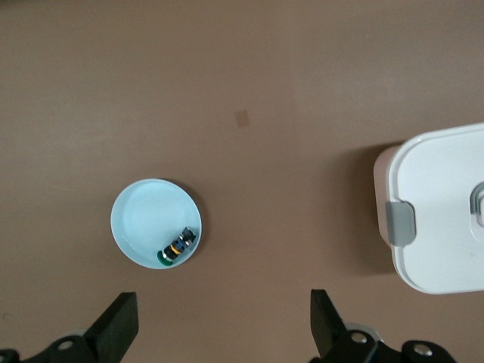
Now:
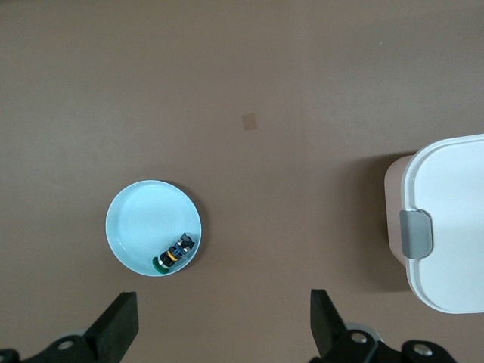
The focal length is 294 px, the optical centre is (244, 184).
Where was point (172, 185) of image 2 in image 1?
[172, 183]
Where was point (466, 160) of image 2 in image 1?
[445, 153]
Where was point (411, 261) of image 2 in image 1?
[396, 248]
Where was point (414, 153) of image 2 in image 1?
[399, 144]
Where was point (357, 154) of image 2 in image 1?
[347, 146]
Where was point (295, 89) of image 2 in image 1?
[285, 85]
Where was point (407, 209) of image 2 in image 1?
[391, 200]
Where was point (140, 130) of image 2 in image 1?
[137, 131]
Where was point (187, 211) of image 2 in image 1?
[187, 206]
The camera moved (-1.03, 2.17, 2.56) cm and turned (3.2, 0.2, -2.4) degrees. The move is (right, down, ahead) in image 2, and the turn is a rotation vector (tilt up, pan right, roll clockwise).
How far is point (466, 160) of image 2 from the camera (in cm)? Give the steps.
In image 1: (445, 153)
Lens distortion: small
With the camera's turn undone = (445, 153) rotated by (-3.2, -0.2, 2.4) degrees = (444, 178)
Disparity in x = 444 − 466 = -22 px
Pixels from centre = 444 − 244 = 200 px
Depth = (focal length × move right − pixels from centre × move ahead) / disparity = (294 × (-1.03) − 200 × 2.56) / (-22) = (-302.82 − 512) / (-22) = -814.82 / (-22) = 37.0 cm
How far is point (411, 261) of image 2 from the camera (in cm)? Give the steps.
In image 1: (396, 248)
Lens distortion: small
With the camera's turn undone = (396, 248) rotated by (-3.2, -0.2, 2.4) degrees = (394, 272)
Disparity in x = 394 − 411 = -17 px
Pixels from centre = 394 − 244 = 150 px
Depth = (focal length × move right − pixels from centre × move ahead) / disparity = (294 × (-1.03) − 150 × 2.56) / (-17) = (-302.82 − 384) / (-17) = -686.82 / (-17) = 40.4 cm
